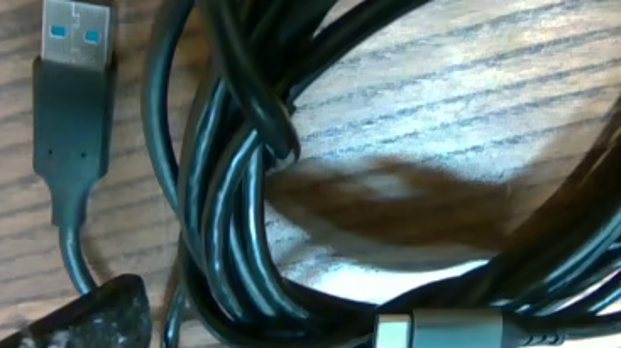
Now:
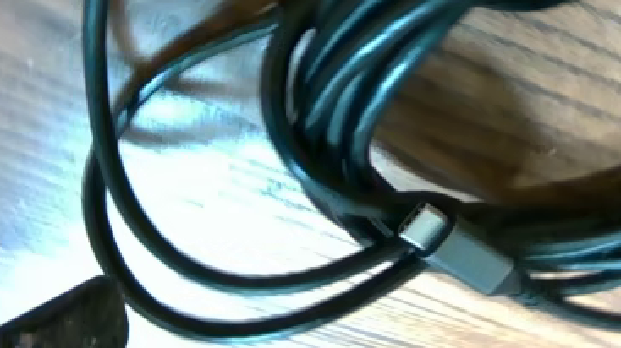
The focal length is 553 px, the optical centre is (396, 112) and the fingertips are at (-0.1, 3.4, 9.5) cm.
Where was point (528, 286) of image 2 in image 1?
[536, 329]
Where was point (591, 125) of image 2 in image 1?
[522, 151]
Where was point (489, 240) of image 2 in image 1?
[471, 312]
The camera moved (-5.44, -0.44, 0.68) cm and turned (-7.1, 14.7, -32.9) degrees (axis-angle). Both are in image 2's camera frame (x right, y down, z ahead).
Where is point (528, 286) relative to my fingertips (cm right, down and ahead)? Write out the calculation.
In image 1: (536, 329)
Lens distortion: small
Corrected for the turn = (536, 329) rotated by (7.1, -14.7, 32.9) degrees = (282, 256)
Disparity in x = 282 - 528 = -246 px
Pixels from centre = 282 - 396 = -114 px
Depth = (focal length * move right - pixels from centre * move ahead) / disparity = (553 * (-5.44) - (-114) * 0.68) / (-246) = (-3008.32 - (-77.52)) / (-246) = -2930.8 / (-246) = 11.9 cm
Right of the camera = (x - centre x) * depth / focal length = (528 - 396) * 11.9 / 553 = 2.8 cm
Down from the camera = (y - centre y) * depth / focal length = (286 - 112) * 11.9 / 553 = 3.7 cm
From the fingertips = (right, down, depth) - fingertips = (2.8, 3.7, 11.9) - (-0.1, 3.4, 9.5) = (2.9, 0.3, 2.4) cm
Between the fingers? no
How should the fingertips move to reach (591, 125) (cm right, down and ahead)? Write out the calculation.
In image 1: (522, 151)
Lens distortion: small
Corrected for the turn = (522, 151) rotated by (7.1, -14.7, 32.9) degrees = (364, 107)
Disparity in x = 364 - 591 = -227 px
Pixels from centre = 364 - 396 = -32 px
Depth = (focal length * move right - pixels from centre * move ahead) / disparity = (553 * (-5.44) - (-32) * 0.68) / (-227) = (-3008.32 - (-21.76)) / (-227) = -2986.56 / (-227) = 13.2 cm
Right of the camera = (x - centre x) * depth / focal length = (591 - 396) * 13.2 / 553 = 4.7 cm
Down from the camera = (y - centre y) * depth / focal length = (125 - 112) * 13.2 / 553 = 0.3 cm
From the fingertips = (right, down, depth) - fingertips = (4.7, 0.3, 13.2) - (-0.1, 3.4, 9.5) = (4.8, -3.1, 3.7) cm
Between the fingers? no
